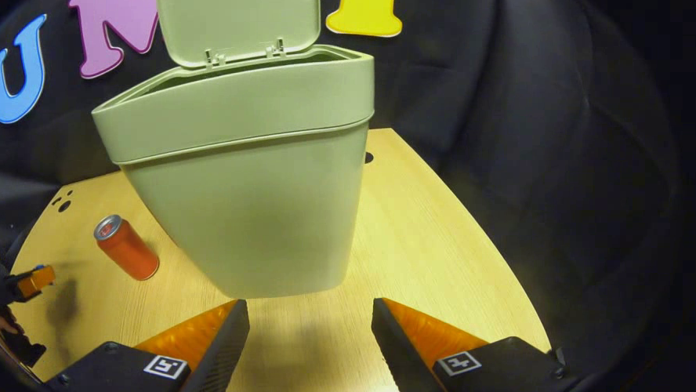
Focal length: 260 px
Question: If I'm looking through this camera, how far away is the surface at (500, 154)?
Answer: 538 mm from the camera.

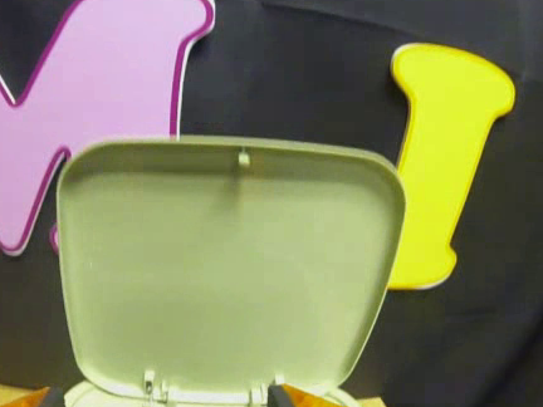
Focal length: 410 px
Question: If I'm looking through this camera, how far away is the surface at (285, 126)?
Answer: 356 mm from the camera.

